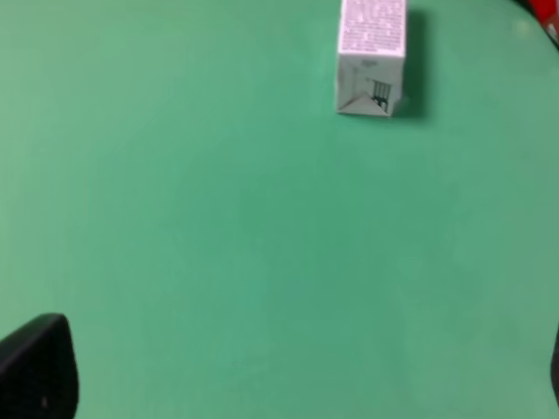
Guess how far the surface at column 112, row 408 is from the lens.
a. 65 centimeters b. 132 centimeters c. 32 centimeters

c.

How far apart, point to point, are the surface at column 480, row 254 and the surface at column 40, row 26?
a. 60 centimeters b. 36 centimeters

b.

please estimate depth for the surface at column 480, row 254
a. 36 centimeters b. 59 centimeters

a.

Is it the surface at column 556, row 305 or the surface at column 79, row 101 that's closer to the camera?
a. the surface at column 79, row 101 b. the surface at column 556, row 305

b.

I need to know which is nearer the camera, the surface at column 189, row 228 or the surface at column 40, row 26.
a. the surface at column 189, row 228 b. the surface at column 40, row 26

a.

